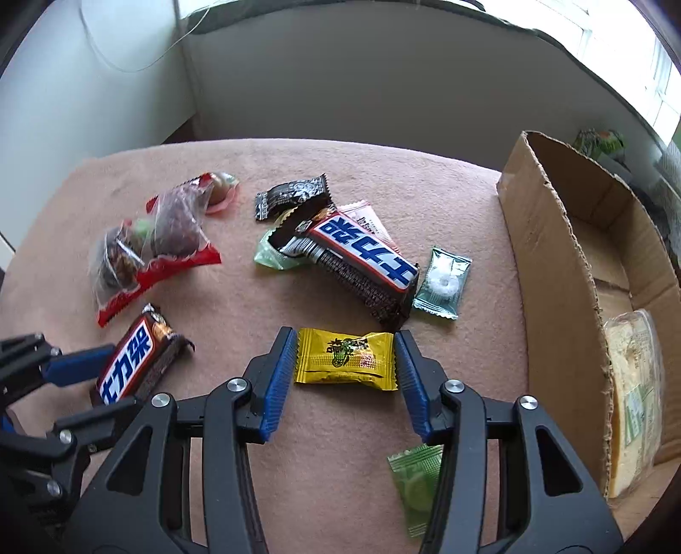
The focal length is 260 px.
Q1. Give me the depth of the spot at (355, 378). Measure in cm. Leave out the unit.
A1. 10.6

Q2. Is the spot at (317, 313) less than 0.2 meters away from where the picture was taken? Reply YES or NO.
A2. YES

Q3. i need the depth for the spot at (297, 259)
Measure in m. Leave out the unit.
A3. 0.146

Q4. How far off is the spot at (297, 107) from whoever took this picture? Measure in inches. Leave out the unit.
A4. 22.8

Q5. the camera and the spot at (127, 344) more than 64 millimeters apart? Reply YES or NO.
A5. YES

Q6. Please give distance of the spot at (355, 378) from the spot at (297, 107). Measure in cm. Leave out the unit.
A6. 67.4

